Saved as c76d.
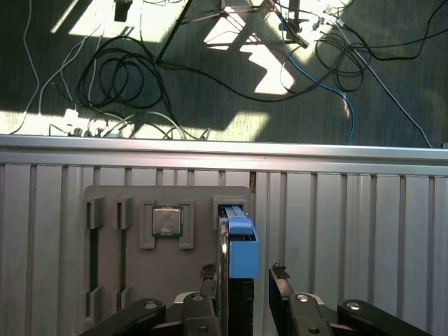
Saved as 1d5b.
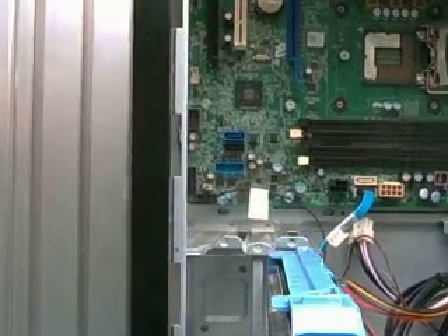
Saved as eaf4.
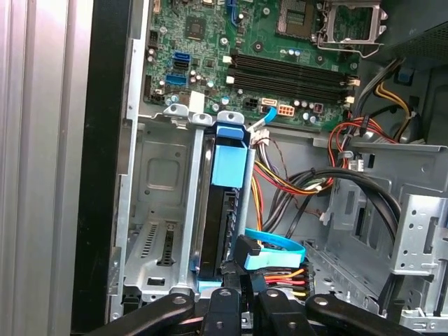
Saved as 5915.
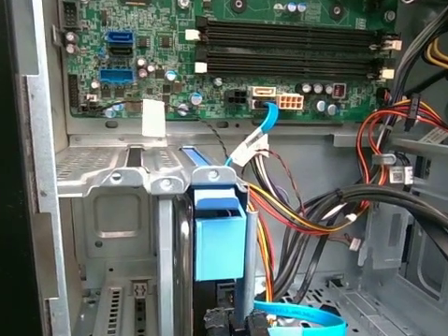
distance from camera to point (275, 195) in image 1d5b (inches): 17
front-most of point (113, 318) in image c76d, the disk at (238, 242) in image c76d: point (113, 318) in image c76d
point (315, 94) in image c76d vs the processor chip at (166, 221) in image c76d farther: point (315, 94) in image c76d
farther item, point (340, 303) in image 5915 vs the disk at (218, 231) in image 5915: point (340, 303) in image 5915
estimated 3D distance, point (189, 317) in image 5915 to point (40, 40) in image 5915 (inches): 5
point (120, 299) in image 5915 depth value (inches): 11
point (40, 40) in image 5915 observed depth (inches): 4
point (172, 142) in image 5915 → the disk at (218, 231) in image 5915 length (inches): 6
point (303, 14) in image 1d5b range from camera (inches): 17
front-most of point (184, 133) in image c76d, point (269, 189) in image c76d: point (269, 189) in image c76d
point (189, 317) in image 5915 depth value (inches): 6
